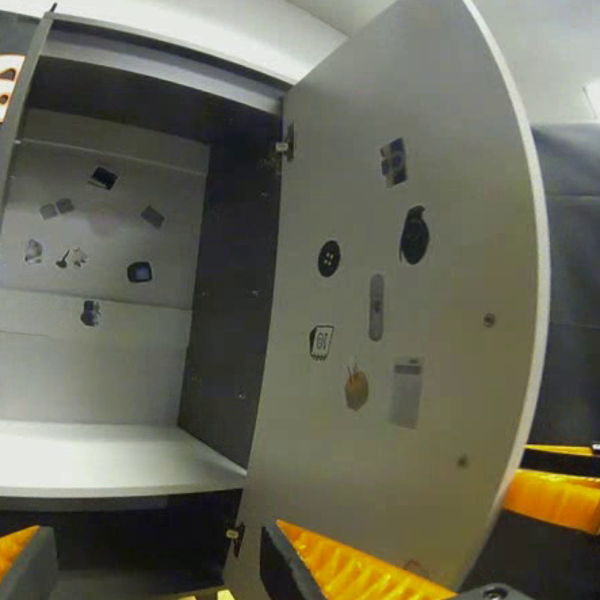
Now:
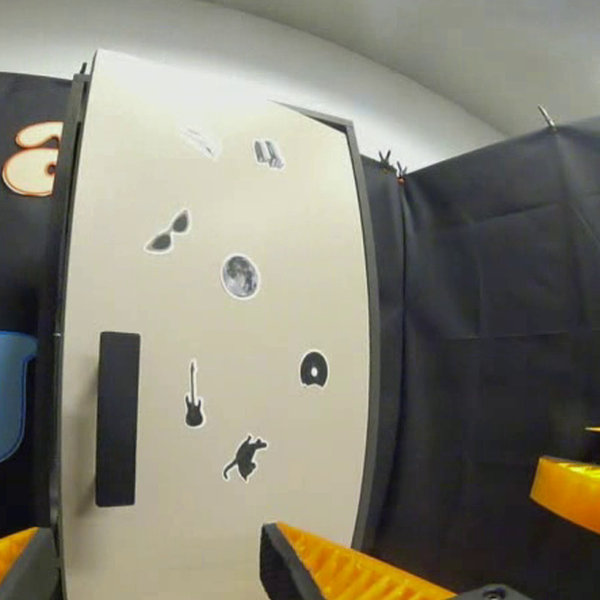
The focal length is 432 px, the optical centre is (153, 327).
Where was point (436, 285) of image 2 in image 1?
hidden
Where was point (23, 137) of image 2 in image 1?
out of view
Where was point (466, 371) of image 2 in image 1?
hidden
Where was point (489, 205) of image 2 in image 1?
hidden
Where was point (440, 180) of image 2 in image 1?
hidden
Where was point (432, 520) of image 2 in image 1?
hidden
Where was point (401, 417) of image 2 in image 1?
hidden
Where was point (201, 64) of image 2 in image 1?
[173, 14]
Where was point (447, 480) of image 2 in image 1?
hidden
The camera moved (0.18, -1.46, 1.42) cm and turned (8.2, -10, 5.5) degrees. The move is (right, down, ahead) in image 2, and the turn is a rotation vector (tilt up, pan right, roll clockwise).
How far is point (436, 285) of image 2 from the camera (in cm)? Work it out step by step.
Match in image 1: hidden, so can't triangulate
Depth ≈ 118.1 cm
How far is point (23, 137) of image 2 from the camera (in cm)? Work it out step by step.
Match in image 1: out of view, so can't triangulate
Depth ≈ 89.5 cm
